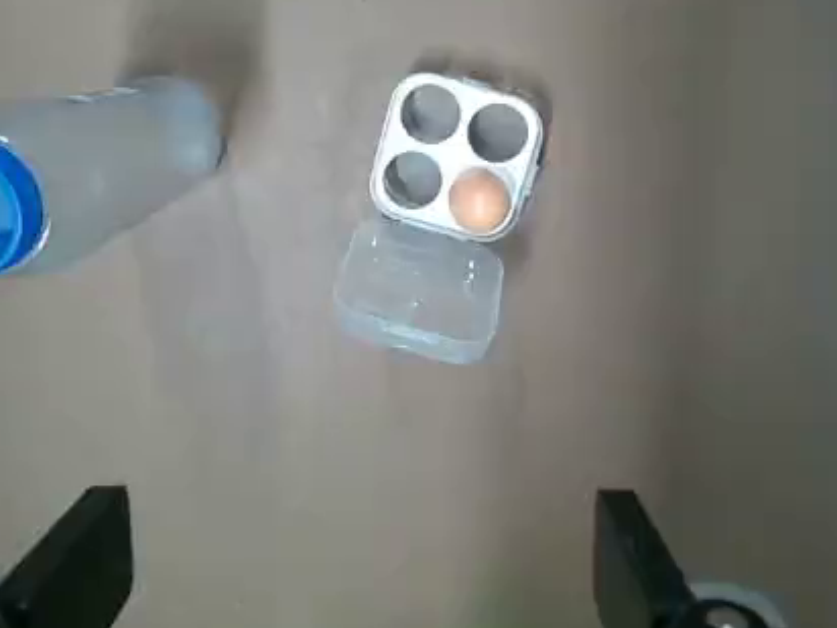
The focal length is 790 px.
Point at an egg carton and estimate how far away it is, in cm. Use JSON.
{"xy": [449, 127], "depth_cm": 53.8}
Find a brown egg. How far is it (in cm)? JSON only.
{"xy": [480, 198], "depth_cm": 51.7}
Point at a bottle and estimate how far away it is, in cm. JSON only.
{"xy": [25, 183], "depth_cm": 34.8}
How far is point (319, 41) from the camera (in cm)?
55.0
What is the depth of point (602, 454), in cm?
61.3
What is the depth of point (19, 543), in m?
0.675
